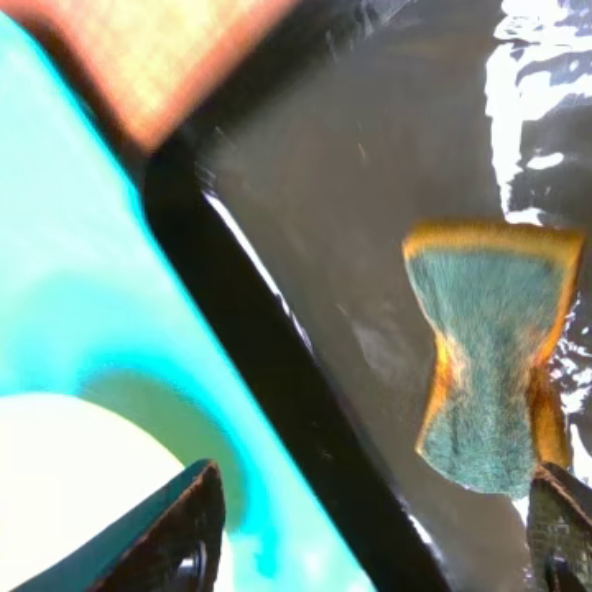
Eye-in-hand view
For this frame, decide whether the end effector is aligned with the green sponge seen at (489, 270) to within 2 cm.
No
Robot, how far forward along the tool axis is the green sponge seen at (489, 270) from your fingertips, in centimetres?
7.9 cm or so.
